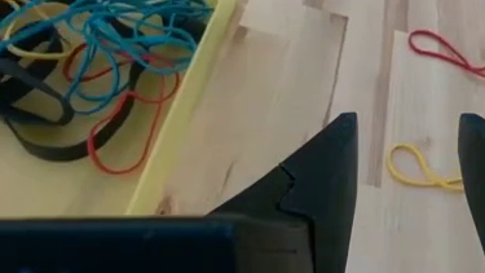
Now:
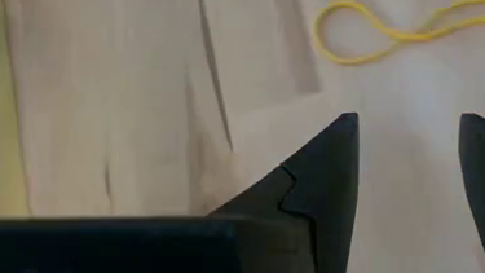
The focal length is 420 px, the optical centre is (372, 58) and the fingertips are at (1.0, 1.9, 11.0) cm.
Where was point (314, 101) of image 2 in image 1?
[374, 191]
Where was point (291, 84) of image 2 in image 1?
[365, 177]
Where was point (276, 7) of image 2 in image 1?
[370, 130]
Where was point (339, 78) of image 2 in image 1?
[392, 186]
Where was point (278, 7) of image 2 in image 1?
[371, 131]
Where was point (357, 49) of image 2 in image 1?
[407, 175]
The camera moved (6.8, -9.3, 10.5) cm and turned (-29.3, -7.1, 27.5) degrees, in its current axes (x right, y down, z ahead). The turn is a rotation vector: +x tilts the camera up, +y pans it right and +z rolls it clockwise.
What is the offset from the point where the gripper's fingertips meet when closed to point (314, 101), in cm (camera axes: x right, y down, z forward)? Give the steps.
In image 1: (374, 191)
Lens distortion: small
Corrected for the turn = (374, 191) rotated by (29.3, 7.1, -27.5) degrees = (434, -50)
Parallax in y = -50 − 101 = -151 px
Pixels from centre = -50 − 58 = -108 px
Depth = (focal length × move down − pixels from centre × move ahead) ÷ parallax = (420 × (-9.3) − (-108) × 10.5) ÷ (-151) = (-3906 − (-1134)) ÷ (-151) = -2772 ÷ (-151) = 18.4 cm
Right of the camera = (x − centre x) × depth ÷ focal length = (314 − 372) × 18.4 ÷ 420 = -2.5 cm
Down from the camera = (y − centre y) × depth ÷ focal length = (101 − 58) × 18.4 ÷ 420 = 1.9 cm
Offset = (right, down, depth) − fingertips = (-2.5, 1.9, 18.4) − (1.0, 1.9, 11.0) = (-3.5, 0.0, 7.4) cm
Would closing now pinch that exact spot? no
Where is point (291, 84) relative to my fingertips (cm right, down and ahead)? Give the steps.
In image 1: (365, 177)
Lens distortion: small
Corrected for the turn = (365, 177) rotated by (29.3, 7.1, -27.5) degrees = (420, -58)
Parallax in y = -58 − 84 = -142 px
Pixels from centre = -58 − 58 = -116 px
Depth = (focal length × move down − pixels from centre × move ahead) ÷ parallax = (420 × (-9.3) − (-116) × 10.5) ÷ (-142) = (-3906 − (-1218)) ÷ (-142) = -2688 ÷ (-142) = 18.9 cm
Right of the camera = (x − centre x) × depth ÷ focal length = (291 − 372) × 18.9 ÷ 420 = -3.6 cm
Down from the camera = (y − centre y) × depth ÷ focal length = (84 − 58) × 18.9 ÷ 420 = 1.2 cm
Offset = (right, down, depth) − fingertips = (-3.6, 1.2, 18.9) − (1.0, 1.9, 11.0) = (-4.6, -0.7, 7.9) cm
Would closing now pinch that exact spot? no
